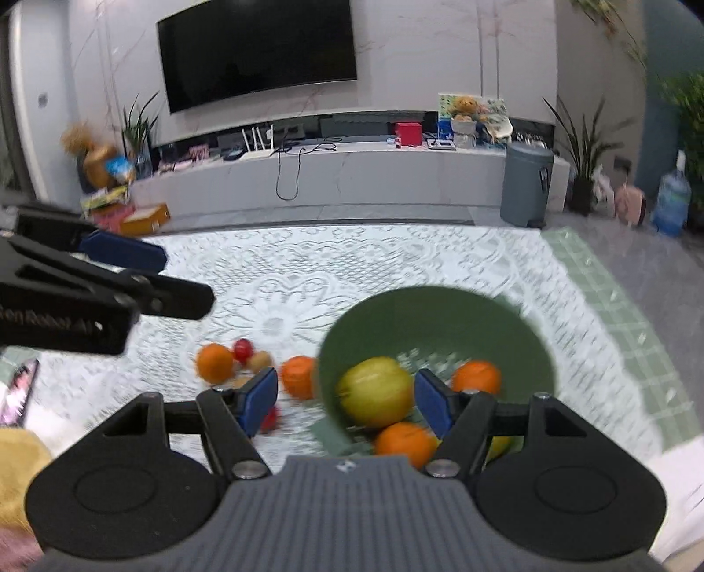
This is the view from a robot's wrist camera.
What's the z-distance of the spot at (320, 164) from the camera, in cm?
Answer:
166.3 cm
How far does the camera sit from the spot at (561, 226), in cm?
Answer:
146.8 cm
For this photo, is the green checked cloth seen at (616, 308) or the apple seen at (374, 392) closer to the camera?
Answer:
The apple
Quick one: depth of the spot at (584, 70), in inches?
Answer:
48.4 in
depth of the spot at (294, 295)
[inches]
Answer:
18.3 in
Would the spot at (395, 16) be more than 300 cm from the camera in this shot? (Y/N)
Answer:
N
